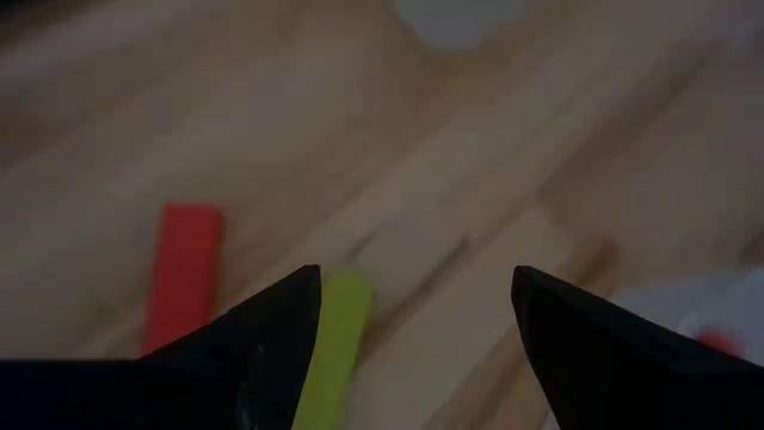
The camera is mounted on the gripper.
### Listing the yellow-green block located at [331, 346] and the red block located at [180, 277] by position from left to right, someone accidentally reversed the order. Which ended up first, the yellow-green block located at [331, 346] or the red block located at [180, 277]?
the yellow-green block

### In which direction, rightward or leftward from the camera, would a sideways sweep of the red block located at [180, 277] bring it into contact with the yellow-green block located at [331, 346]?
rightward

